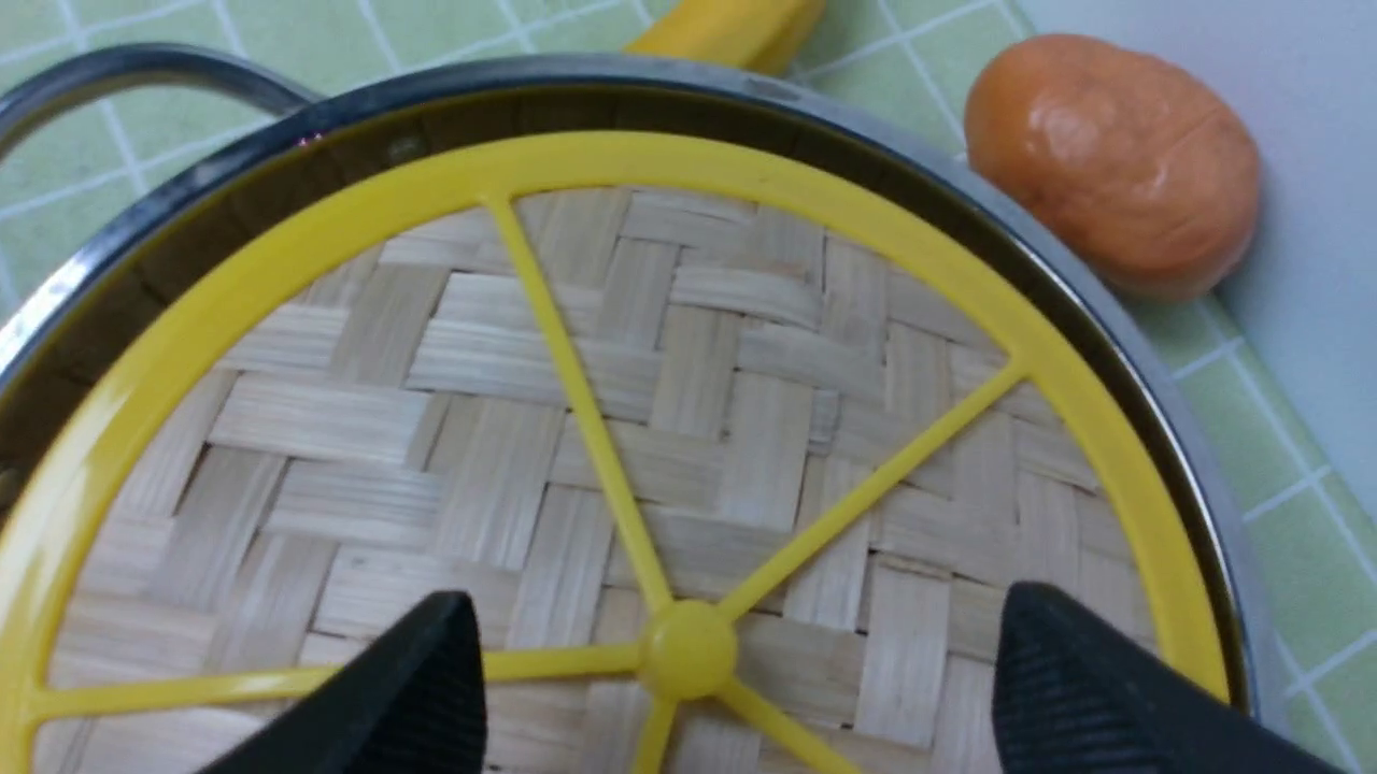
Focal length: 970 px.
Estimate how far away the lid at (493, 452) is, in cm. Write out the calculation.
Actual size ≈ 18.7 cm
Opposite edges: (92, 454), (1144, 451)
Size in pixels = √((1144 - 92)² + (454 - 451)²) = 1052 px
Distance = focal length × actual size / size in pixels = 970 × 18.7 / 1052 = 17.2 cm
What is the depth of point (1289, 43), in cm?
25.7
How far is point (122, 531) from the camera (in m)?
0.15
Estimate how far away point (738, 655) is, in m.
0.15
